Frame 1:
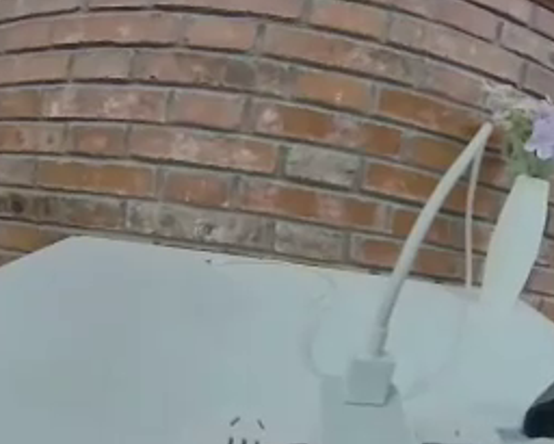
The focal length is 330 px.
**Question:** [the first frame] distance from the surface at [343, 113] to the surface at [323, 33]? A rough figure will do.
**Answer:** about 0.13 meters

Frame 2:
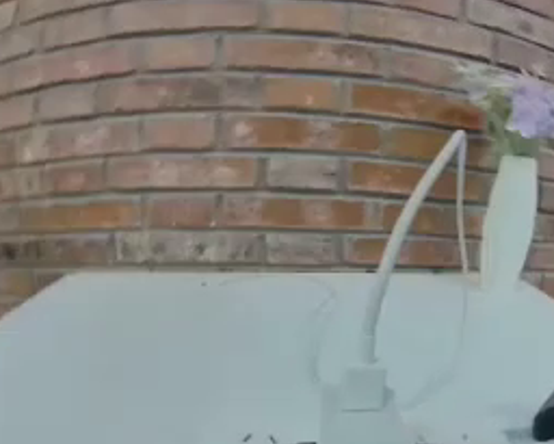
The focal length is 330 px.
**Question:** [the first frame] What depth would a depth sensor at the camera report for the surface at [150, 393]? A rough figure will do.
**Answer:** about 0.21 meters

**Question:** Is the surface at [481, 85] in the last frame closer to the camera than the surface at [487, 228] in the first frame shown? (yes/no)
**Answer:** yes

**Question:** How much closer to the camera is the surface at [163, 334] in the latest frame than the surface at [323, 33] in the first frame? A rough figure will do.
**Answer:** 0.13 meters

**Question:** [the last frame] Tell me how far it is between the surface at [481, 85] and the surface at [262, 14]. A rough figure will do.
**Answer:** about 0.33 meters

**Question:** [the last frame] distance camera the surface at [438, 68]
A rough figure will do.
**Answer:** about 0.46 meters

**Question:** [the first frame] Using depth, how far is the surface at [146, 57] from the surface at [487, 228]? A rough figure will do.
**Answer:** about 0.63 meters

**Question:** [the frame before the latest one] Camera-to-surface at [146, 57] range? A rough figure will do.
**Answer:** about 0.51 meters

